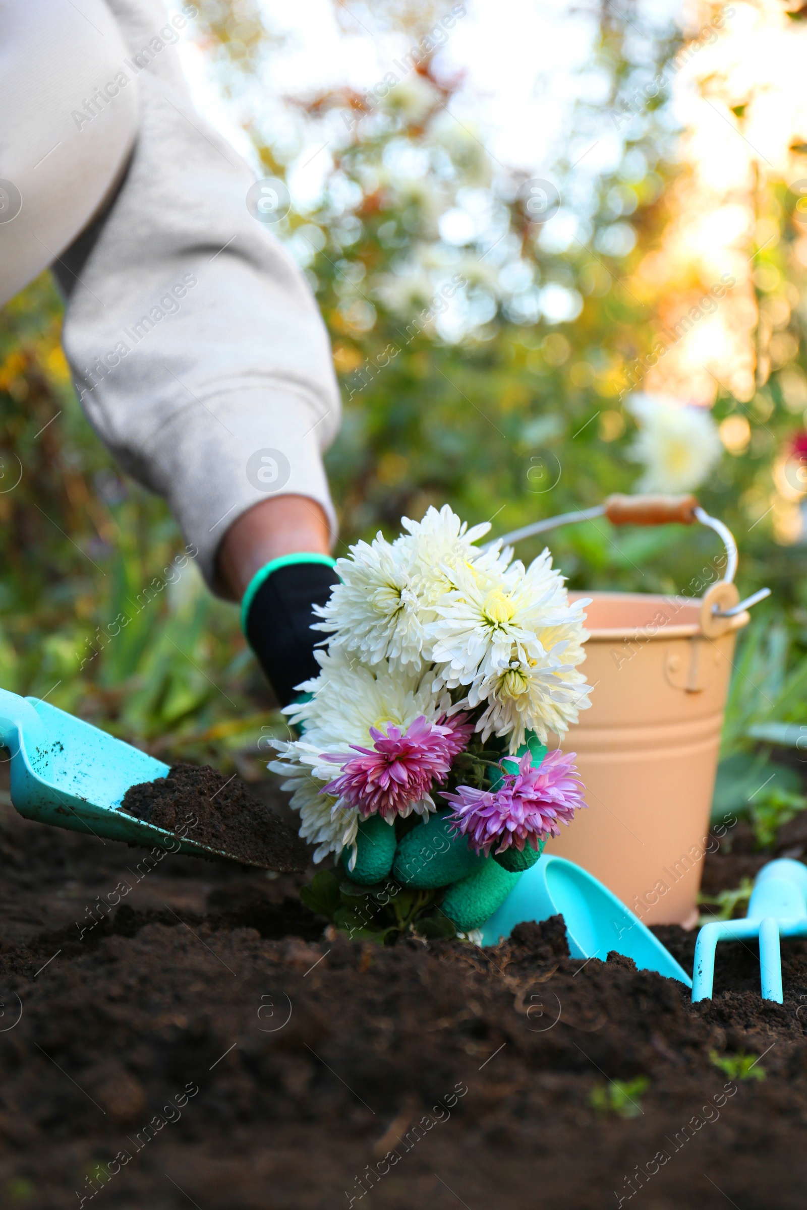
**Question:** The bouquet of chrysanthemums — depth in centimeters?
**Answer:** Roughly 65.6 cm

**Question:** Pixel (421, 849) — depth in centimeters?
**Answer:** Roughly 64.8 cm

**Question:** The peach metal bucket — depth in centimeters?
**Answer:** Roughly 80.2 cm

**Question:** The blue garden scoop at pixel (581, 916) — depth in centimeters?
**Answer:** Roughly 71.6 cm

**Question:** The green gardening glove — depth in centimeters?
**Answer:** Roughly 64.7 cm

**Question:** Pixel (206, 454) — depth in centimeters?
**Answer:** Roughly 78.4 cm

